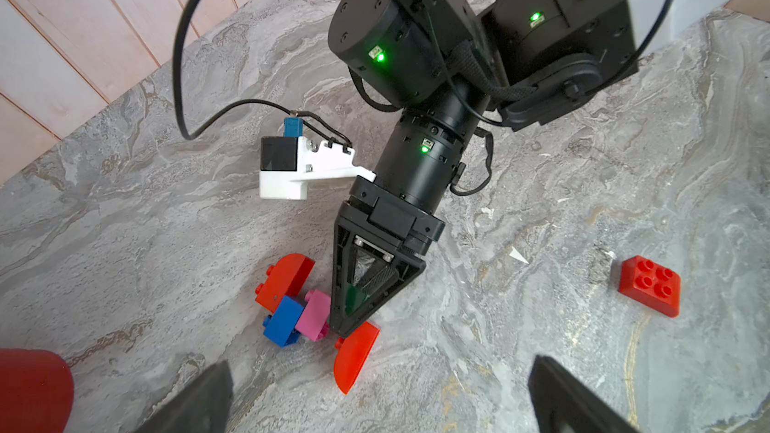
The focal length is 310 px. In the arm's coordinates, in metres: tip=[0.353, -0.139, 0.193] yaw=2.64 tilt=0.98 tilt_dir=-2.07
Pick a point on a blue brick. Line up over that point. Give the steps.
Blue brick: at (283, 322)
Going straight down, the gripper lands at: (383, 378)
Error right in the picture ~ -0.078 m
Error up in the picture ~ 0.036 m
Picture right, in the arm's axes = (cos(yaw), sin(yaw)) = (cos(2.64), sin(2.64)) = (-0.877, 0.481)
Picture up, in the arm's axes = (-sin(yaw), cos(yaw)) = (-0.481, -0.877)
Move = error right * picture right + error up * picture up = -0.078 * (-0.877, 0.481) + 0.036 * (-0.481, -0.877) = (0.051, -0.069) m
Goal = tip + move = (0.353, -0.139) + (0.051, -0.069) = (0.404, -0.208) m
Length of the move = sqrt(0.051**2 + (-0.069)**2) = 0.086 m
Lined up already (within 0.02 m)? 0.086 >= 0.02, so no
